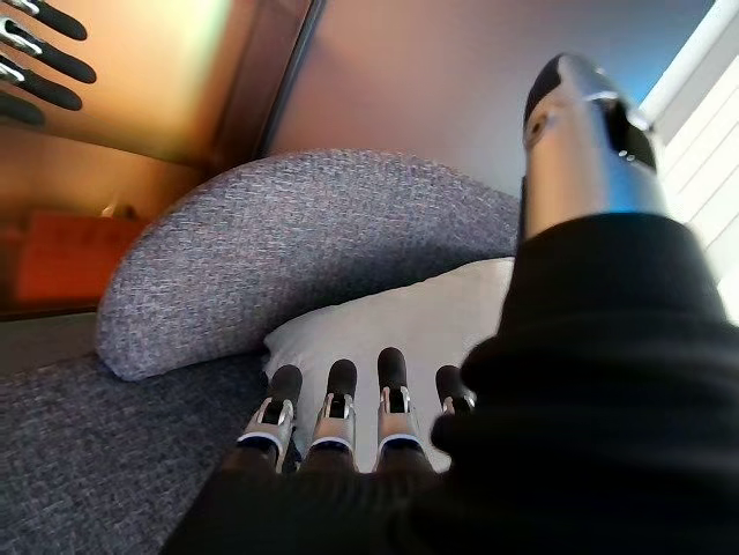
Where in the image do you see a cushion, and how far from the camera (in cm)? (393, 318), 37.6 cm
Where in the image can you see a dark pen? not in view
